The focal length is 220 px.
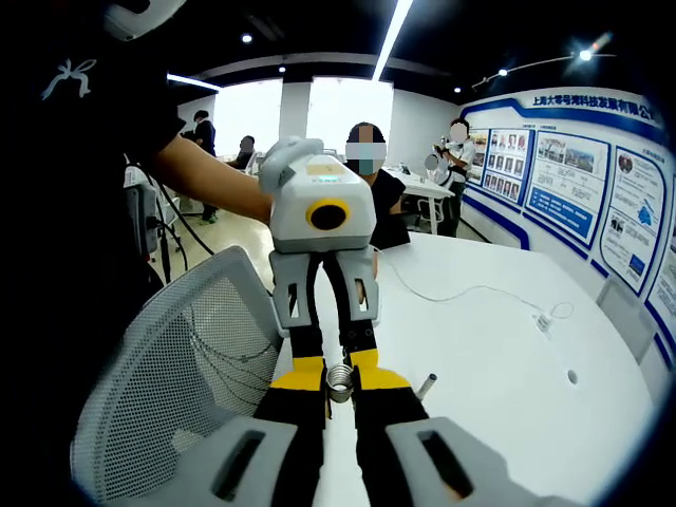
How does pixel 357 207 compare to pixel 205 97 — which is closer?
pixel 357 207

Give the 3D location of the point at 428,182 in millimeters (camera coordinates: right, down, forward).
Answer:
(1102, -1017, 2570)

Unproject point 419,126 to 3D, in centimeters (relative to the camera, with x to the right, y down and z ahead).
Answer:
(162.9, -283.9, 383.7)

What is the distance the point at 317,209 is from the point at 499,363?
0.41 metres

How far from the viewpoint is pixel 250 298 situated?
1.063 ft

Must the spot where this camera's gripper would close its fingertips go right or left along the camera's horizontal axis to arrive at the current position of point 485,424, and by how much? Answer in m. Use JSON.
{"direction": "right", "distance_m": 0.201}

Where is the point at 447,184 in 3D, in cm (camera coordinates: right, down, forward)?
(124.0, -91.3, 230.5)

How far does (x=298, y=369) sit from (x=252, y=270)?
0.749 ft

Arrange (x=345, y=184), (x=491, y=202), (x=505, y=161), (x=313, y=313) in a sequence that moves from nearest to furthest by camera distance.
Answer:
(x=345, y=184) → (x=313, y=313) → (x=505, y=161) → (x=491, y=202)

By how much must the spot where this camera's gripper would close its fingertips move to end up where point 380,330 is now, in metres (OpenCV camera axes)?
(0.065, 0.059, 0.252)

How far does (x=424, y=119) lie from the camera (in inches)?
148.00

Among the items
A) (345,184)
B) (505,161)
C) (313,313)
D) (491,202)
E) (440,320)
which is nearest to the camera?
(345,184)

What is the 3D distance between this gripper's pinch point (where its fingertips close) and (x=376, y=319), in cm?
4.4

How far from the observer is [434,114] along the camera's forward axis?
3.68 metres

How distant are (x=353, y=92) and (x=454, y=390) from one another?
195.26 inches

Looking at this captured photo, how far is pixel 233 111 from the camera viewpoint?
3719 millimetres

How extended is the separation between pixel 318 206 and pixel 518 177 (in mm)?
3328

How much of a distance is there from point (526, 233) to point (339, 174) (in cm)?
304.3

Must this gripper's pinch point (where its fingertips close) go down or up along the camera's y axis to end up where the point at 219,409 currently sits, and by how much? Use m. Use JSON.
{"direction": "down", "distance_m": 0.130}

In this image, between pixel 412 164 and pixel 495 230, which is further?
pixel 412 164

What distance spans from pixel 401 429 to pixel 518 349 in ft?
1.50

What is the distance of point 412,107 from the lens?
3.66m

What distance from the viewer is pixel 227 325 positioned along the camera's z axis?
27.4 centimetres

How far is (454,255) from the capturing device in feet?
2.24

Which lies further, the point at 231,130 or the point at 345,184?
the point at 231,130

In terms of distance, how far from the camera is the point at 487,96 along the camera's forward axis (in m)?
2.44

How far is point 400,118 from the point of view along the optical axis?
3.81 metres
